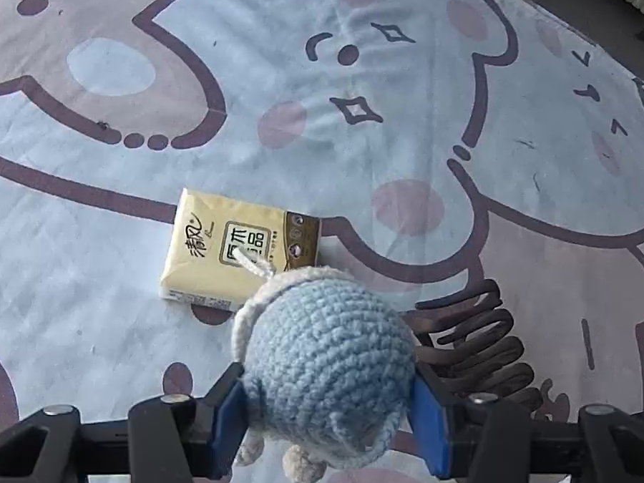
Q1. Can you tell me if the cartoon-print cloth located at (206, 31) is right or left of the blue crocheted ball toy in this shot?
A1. left

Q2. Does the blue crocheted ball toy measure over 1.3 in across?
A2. yes

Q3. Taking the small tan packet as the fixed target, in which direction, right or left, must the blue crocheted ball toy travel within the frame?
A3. left

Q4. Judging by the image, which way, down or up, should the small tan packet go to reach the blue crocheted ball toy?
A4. down

